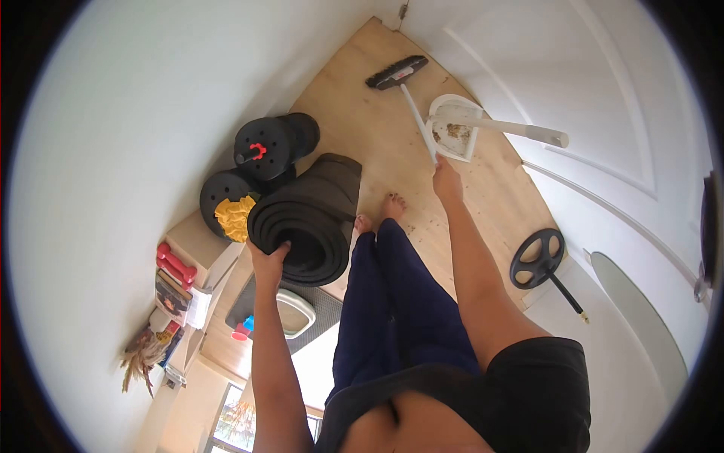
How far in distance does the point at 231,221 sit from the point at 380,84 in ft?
2.180

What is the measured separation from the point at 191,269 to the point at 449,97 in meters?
1.046

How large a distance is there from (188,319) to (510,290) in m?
1.743

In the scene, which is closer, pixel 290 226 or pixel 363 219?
pixel 290 226

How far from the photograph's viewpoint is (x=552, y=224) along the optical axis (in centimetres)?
101.1

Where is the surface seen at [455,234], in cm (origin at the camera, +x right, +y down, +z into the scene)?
(16.7, 0.9, 40.3)

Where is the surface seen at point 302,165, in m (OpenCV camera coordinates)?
(-0.254, -0.264, 0.915)

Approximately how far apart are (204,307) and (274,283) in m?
0.475

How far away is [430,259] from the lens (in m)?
1.144

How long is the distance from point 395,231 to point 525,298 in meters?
1.183

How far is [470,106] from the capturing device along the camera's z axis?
2.566ft

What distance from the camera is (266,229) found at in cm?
40.6

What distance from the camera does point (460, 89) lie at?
77.3 cm

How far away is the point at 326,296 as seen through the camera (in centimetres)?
124.8

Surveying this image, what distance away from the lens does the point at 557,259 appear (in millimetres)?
1087

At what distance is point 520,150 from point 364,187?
75.4cm

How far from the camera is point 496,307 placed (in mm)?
246

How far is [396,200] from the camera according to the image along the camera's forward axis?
100.9 centimetres

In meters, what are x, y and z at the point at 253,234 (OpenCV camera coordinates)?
(-0.216, 0.009, 0.417)
